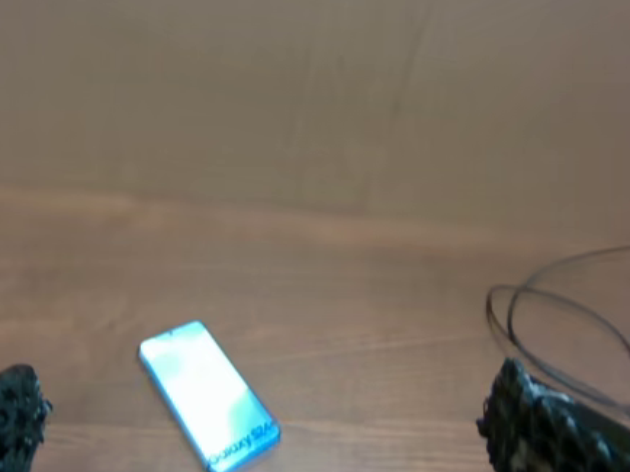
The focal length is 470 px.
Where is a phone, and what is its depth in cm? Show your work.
Location: (231, 427)
Opposite edges: (175, 414), (239, 375)
Size in the image = √((239 - 175)² + (414 - 375)²) = 75 px
Actual size ≈ 7.2 cm
Depth = focal length × actual size / size in the image = 470 × 7.2 / 75 = 45.1 cm
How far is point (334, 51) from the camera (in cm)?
60.7
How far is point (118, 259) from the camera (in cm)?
58.5
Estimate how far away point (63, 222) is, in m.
0.622
